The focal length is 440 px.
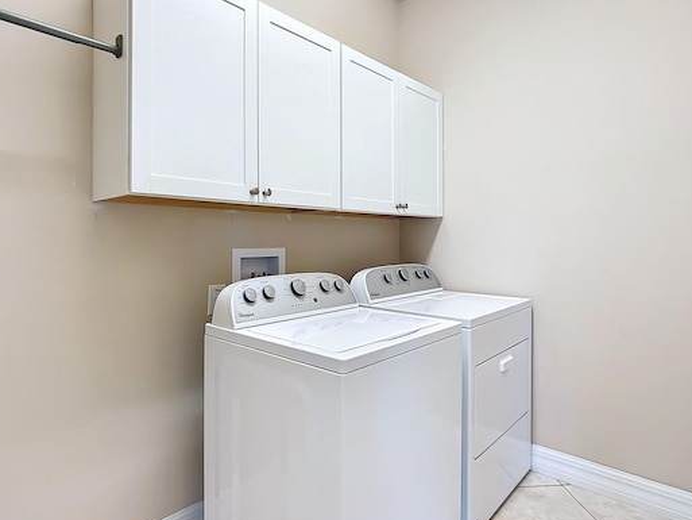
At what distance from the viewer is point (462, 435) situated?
5.27ft

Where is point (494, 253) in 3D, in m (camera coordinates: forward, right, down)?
(2.28, 0.77, -0.04)

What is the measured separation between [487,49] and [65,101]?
6.42 ft

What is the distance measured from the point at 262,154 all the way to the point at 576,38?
5.14 ft

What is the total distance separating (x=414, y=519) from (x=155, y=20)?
1624 mm

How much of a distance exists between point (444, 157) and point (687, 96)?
3.59 feet

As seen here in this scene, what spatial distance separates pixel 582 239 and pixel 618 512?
1133mm

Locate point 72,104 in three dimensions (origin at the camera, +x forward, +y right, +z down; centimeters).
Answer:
(134, -85, -48)

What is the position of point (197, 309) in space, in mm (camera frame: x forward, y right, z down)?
(1690, -570, 189)

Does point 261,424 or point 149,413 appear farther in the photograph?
point 149,413

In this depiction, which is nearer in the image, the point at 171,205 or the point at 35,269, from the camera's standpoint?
the point at 35,269

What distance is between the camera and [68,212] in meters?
1.34

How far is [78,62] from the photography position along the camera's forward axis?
134 cm

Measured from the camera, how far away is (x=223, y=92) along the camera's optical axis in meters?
1.38

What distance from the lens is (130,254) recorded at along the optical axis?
4.90ft

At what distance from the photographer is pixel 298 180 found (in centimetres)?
163

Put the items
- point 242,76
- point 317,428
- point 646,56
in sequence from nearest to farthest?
point 317,428, point 242,76, point 646,56

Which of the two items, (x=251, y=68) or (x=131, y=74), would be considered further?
(x=251, y=68)

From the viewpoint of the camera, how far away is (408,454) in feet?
4.23

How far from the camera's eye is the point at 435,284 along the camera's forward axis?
7.90ft

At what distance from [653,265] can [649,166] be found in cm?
41

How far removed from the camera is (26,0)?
1.23 m

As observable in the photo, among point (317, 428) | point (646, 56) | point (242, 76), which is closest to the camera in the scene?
point (317, 428)
